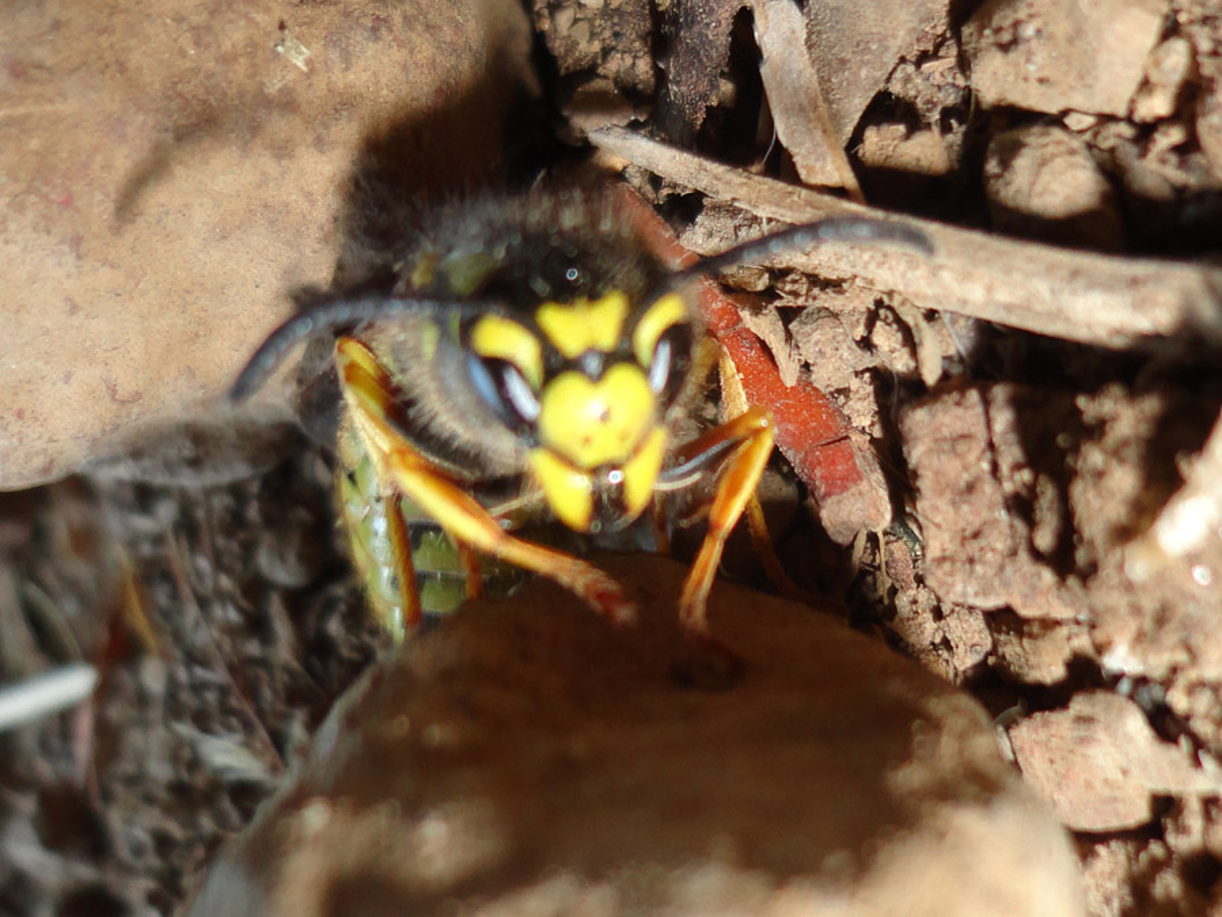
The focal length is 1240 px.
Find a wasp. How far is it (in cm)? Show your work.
Position in the image: (528, 394)
Edge pixels: (344, 465), (925, 247)
Apparent size = sqrt((925 - 344)^2 + (465 - 247)^2) = 621 px
True size: about 1.5 cm
Depth = focal length * true size / apparent size = 1240 * 1.5 / 621 = 3.0 cm
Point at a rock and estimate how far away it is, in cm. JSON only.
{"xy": [979, 503], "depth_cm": 2.9}
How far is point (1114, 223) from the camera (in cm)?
2.6
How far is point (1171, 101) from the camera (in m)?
0.025
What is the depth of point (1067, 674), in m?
0.028
